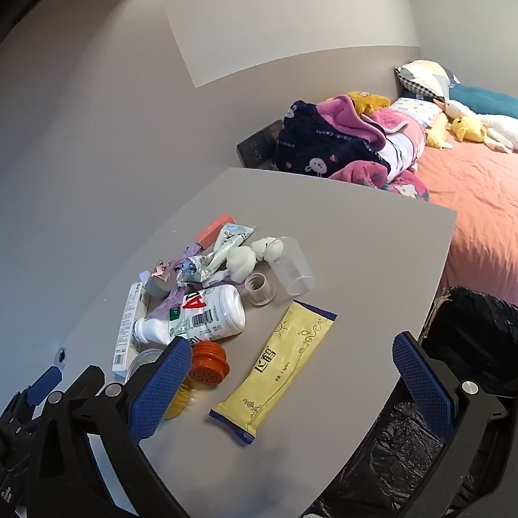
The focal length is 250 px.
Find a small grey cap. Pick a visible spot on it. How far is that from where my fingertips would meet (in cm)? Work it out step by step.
Where the fingertips would meet: at (294, 335), depth ≈ 12.9 cm
Small grey cap: at (260, 288), depth ≈ 25.7 cm
Forward = object depth − fingertip depth = 25.7 − 12.9 = 12.8 cm
Right of the fingertips ≈ -3.5 cm
Down from the fingertips ≈ -1.5 cm
Total distance = √(forward² + right² + down²) = √(12.8² + (-3.5)² + (-1.5)²) = 13.4 cm
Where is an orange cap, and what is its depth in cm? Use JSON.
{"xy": [208, 365], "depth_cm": 20.1}
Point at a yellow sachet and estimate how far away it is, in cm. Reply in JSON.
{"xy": [275, 363], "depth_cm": 20.6}
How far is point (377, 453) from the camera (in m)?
0.228
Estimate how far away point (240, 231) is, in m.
0.346
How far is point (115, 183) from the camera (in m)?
0.344
